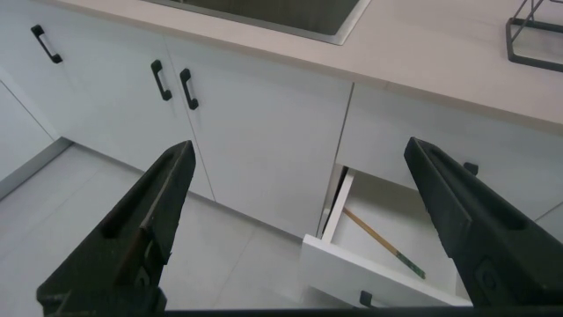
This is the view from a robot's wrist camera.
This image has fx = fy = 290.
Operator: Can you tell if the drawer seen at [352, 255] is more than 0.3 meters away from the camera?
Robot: yep
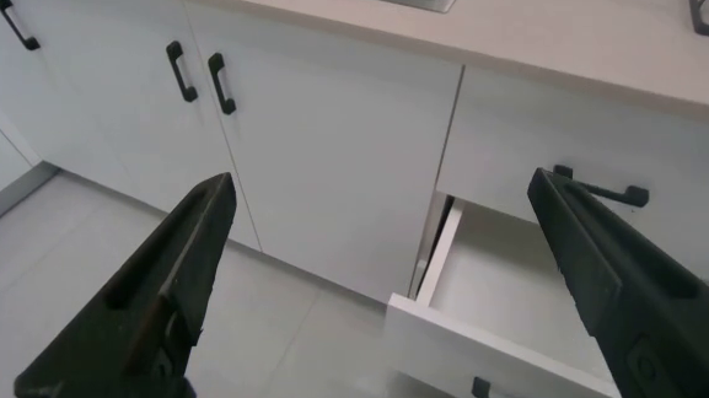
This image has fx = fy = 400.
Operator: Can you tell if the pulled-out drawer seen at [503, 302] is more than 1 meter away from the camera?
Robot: nope
